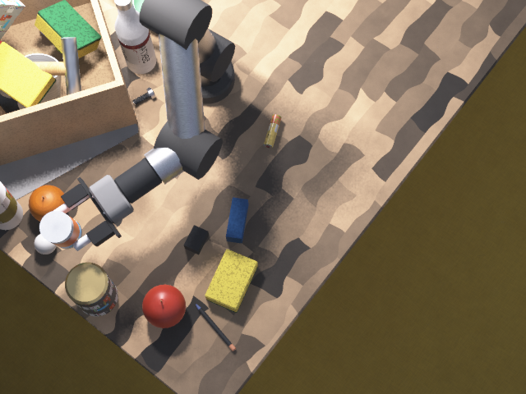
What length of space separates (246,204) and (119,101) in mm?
298

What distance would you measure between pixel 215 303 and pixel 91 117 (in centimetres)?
41.1

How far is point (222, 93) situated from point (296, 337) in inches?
35.30

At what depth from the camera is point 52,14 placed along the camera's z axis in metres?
1.679

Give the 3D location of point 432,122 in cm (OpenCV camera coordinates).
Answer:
(32.8, -14.4, 172.0)

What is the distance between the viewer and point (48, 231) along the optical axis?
4.744 ft

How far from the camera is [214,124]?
1725mm

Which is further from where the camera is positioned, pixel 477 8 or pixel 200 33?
pixel 477 8

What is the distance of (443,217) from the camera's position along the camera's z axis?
2486mm

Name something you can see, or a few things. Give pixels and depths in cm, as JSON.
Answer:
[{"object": "can", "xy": [91, 289], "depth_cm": 150.9}, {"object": "sponge", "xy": [66, 26], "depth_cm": 167.6}]

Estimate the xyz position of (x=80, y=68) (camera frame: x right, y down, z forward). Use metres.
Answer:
(-0.361, -0.255, 1.765)

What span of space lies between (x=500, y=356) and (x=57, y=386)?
117.3 centimetres

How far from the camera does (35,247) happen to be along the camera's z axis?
1619 mm

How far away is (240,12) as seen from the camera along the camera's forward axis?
5.921 feet

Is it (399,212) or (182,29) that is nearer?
(182,29)

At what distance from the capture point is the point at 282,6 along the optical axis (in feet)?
5.931

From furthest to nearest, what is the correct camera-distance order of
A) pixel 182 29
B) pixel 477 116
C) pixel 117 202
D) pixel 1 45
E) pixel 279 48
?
pixel 477 116
pixel 279 48
pixel 1 45
pixel 117 202
pixel 182 29

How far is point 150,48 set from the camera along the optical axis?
1.704m
